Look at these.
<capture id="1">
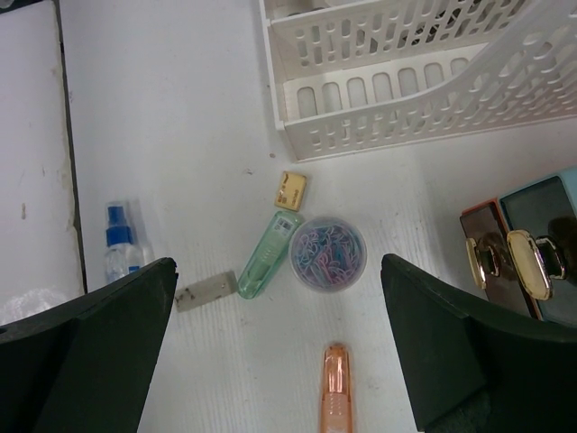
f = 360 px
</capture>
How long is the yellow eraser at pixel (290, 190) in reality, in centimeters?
I'd guess 3.5 centimeters.
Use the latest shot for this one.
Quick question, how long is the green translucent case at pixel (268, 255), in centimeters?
I'd say 8.6 centimeters.
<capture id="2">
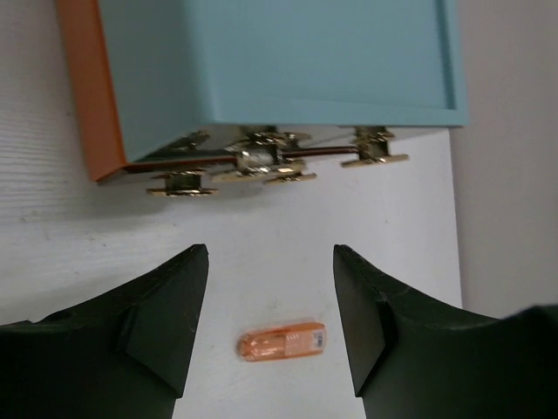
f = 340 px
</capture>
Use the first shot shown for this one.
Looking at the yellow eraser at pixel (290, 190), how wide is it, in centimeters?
That'd be about 2.3 centimeters.
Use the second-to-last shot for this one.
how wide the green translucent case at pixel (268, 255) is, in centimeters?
It's about 2.6 centimeters across.
